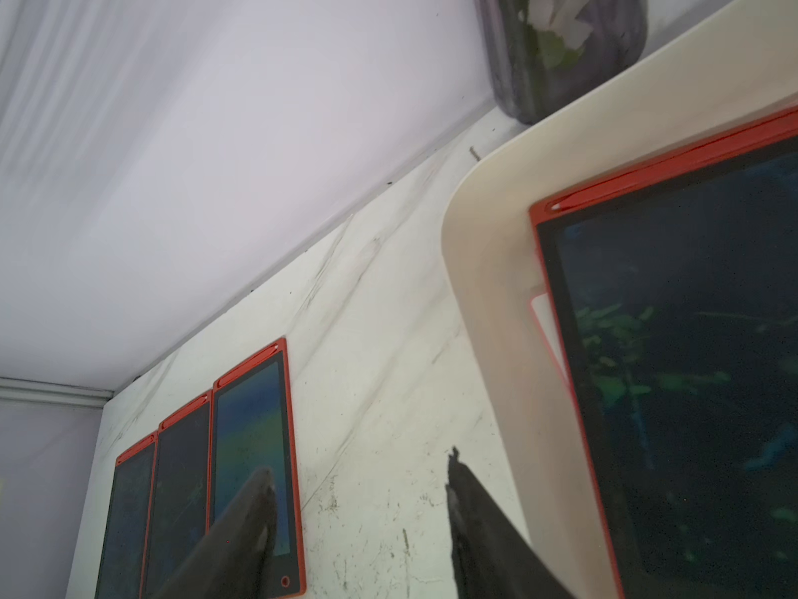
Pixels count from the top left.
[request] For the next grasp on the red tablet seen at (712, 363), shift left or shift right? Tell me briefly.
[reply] From what I can see, right.
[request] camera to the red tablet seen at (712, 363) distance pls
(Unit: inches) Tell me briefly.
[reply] Close to 6.3 inches.
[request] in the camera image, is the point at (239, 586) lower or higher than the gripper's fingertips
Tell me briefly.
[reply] In the camera image, the point at (239, 586) appears lower than the gripper's fingertips.
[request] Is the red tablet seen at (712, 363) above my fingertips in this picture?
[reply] Yes.
